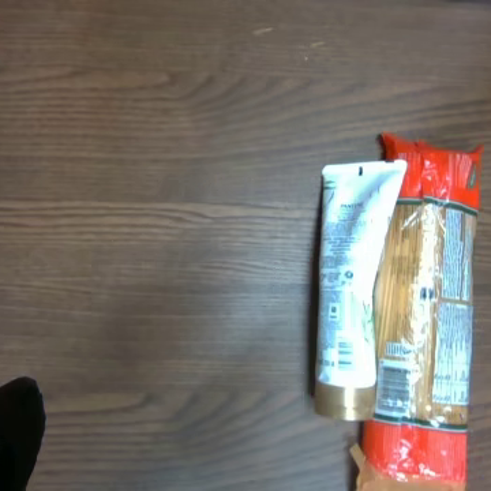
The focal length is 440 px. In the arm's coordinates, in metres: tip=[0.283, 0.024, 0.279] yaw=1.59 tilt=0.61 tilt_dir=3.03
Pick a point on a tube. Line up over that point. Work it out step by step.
Tube: pixel (362, 184)
Spot straight below the gripper: (236, 337)
Offset right in the image ~ 0.101 m
Offset up in the image ~ 0.129 m
Image right, in the arm's axes = (cos(yaw), sin(yaw)) = (cos(1.59), sin(1.59)) = (-0.019, 1.000)
Image up, in the arm's axes = (-sin(yaw), cos(yaw)) = (-1.000, -0.019)
Move = offset right * image right + offset up * image up = 0.101 * (-0.019, 1.000) + 0.129 * (-1.000, -0.019) = (-0.131, 0.099) m
New position = tip + move = (0.283, 0.024) + (-0.131, 0.099) = (0.152, 0.123) m
Distance to move = sqrt((-0.131)**2 + 0.099**2) = 0.164 m
Already lined up (within 0.02 m)? 0.164 >= 0.02, so no
